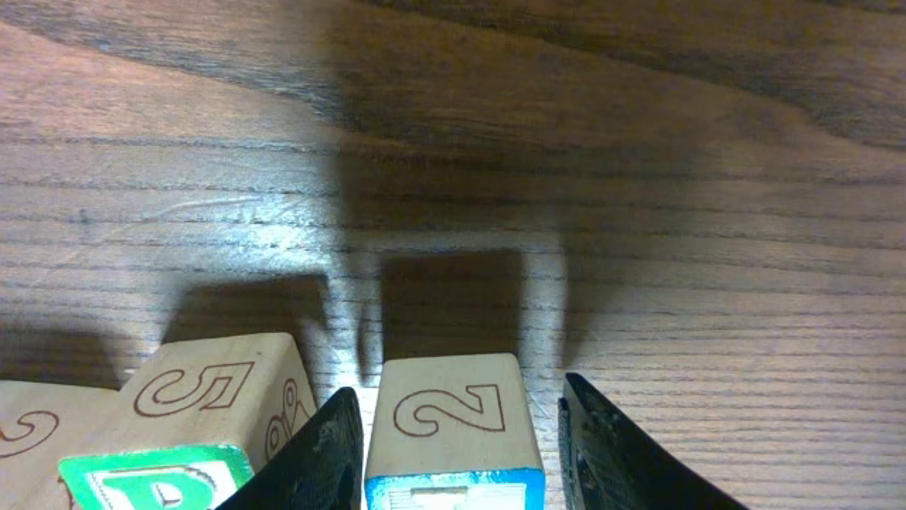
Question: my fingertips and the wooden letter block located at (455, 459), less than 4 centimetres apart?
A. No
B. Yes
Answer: B. Yes

